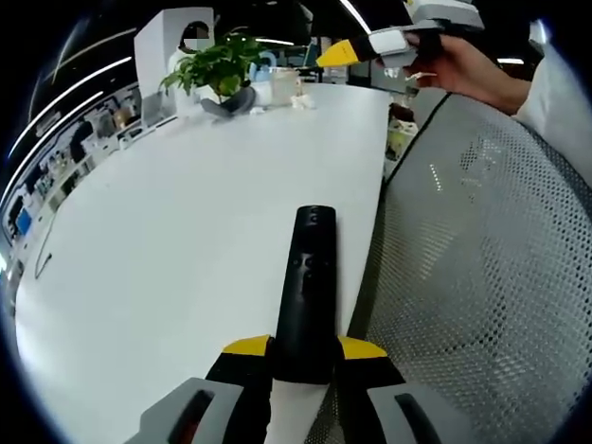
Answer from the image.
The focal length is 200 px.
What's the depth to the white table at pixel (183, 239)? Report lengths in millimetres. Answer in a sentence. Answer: It's 187 millimetres away.
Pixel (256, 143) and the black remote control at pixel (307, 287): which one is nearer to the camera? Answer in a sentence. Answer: The black remote control at pixel (307, 287) is nearer the lens.
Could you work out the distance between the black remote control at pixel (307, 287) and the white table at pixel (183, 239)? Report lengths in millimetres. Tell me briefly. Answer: Around 148 millimetres.
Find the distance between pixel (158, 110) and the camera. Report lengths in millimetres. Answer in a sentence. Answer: It's about 1893 millimetres away.
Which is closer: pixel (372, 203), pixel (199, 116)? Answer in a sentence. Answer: Pixel (372, 203) is in front.
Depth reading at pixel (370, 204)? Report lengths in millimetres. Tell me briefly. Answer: Approximately 209 millimetres.
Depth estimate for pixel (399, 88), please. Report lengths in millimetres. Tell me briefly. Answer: 4232 millimetres, roughly.
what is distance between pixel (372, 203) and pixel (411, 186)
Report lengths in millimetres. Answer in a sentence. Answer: They're about 49 millimetres apart.
